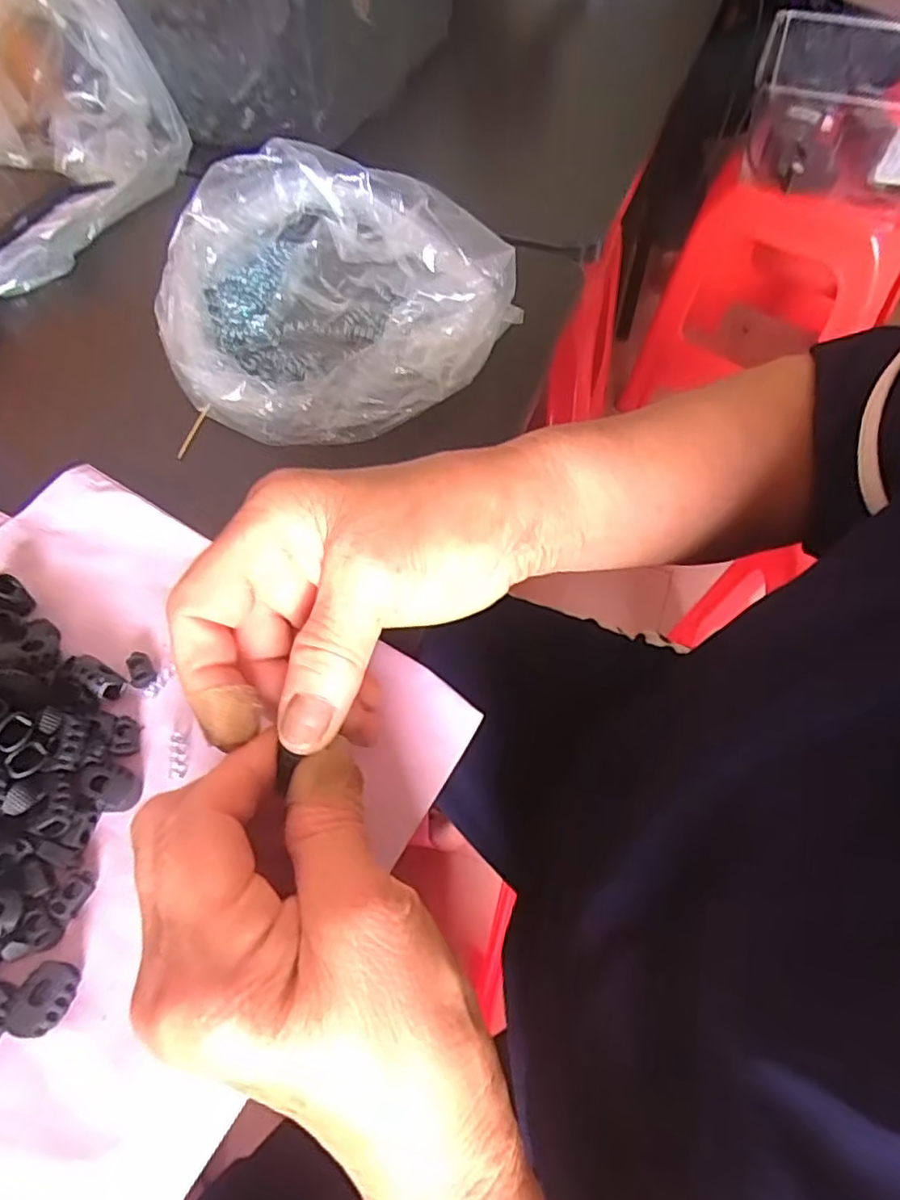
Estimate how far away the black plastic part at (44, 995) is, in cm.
21.0
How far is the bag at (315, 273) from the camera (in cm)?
36.4
